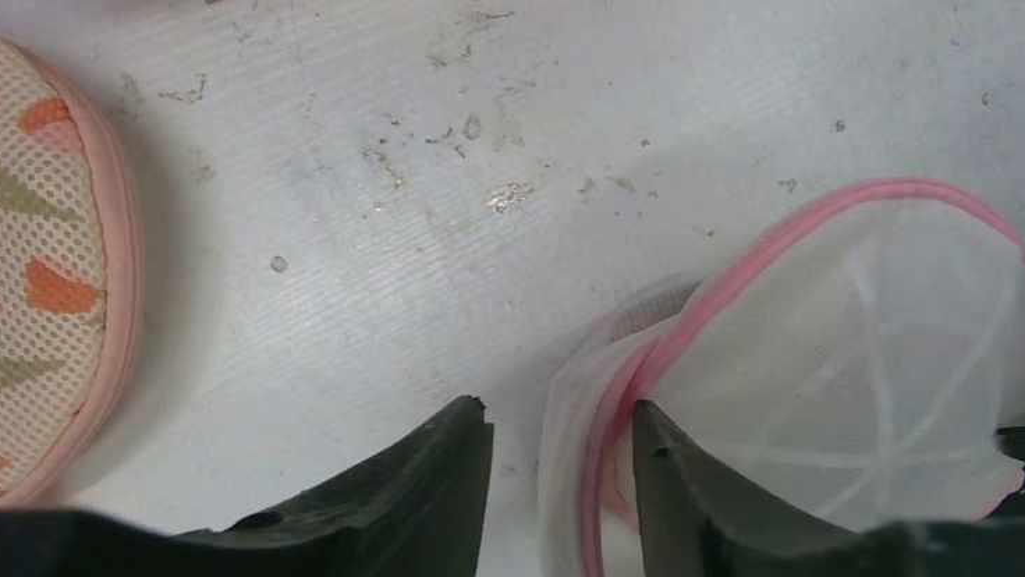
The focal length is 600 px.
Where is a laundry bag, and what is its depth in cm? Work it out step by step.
Location: (66, 240)
Edge pixels: (65, 78), (65, 464)
Size in the image = 464 - 78 = 386 px
True size ~ 13.3 cm
Distance = focal length * true size / size in the image = 600 * 13.3 / 386 = 20.7 cm
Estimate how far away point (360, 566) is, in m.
0.068
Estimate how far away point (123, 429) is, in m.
0.248
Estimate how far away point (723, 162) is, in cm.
27.4
